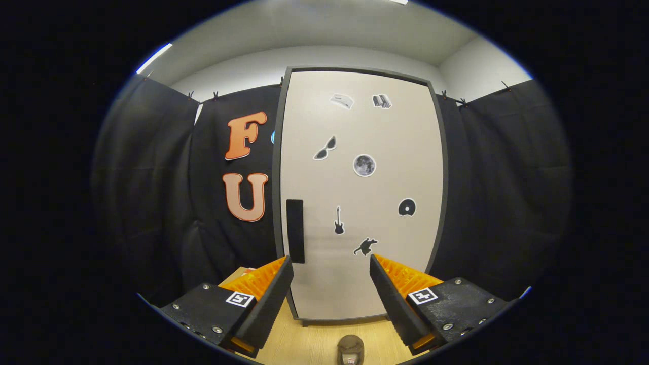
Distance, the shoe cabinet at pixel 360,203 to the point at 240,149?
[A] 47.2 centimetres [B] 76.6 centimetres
[B] 76.6 centimetres
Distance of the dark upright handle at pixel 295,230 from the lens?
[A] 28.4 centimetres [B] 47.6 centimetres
[A] 28.4 centimetres
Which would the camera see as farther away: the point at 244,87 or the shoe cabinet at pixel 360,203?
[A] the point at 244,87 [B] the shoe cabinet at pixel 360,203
[A] the point at 244,87
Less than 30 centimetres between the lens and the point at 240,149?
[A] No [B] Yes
[A] No
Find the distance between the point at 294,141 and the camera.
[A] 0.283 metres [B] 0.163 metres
[A] 0.283 metres
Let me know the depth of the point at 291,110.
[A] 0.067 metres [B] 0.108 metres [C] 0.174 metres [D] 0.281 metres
[D] 0.281 metres
